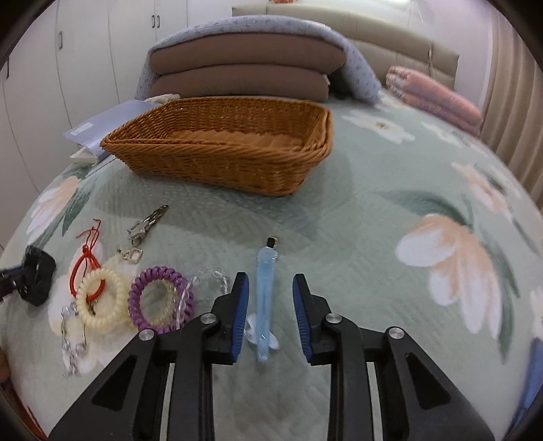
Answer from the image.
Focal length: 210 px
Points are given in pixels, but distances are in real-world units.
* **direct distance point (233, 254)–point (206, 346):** 4.0 in.
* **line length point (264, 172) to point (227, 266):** 3.3 in.
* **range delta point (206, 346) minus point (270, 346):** -2.0 in.
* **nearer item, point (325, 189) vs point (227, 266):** Point (227, 266).
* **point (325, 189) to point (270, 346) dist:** 6.7 in.
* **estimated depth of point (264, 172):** 6.9 in.
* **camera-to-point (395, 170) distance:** 10.5 in.
